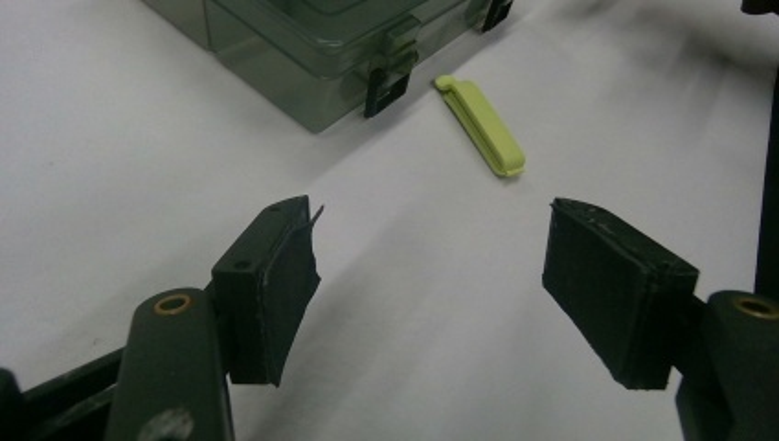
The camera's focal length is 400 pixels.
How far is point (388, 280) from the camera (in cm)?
14.5
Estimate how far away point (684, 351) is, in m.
0.070
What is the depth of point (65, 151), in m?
0.139
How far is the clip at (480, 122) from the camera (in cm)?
18.3
